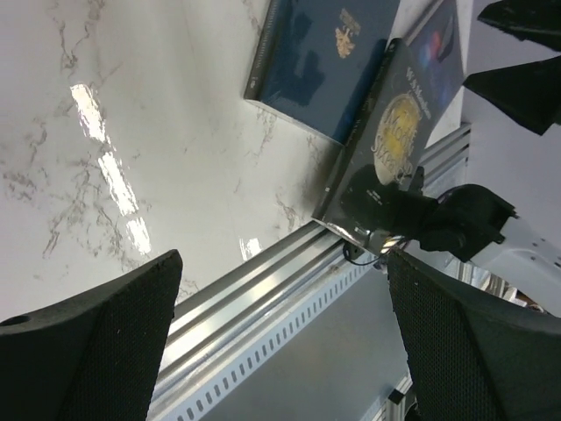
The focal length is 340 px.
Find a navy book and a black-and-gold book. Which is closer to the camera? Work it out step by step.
Navy book: pixel (320, 47), depth ~ 30.8 cm
Black-and-gold book: pixel (377, 164), depth ~ 39.1 cm
Depths: 30.8 < 39.1
Closer to the camera: navy book
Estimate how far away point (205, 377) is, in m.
0.340
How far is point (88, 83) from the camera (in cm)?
21.0
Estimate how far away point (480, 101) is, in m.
0.625
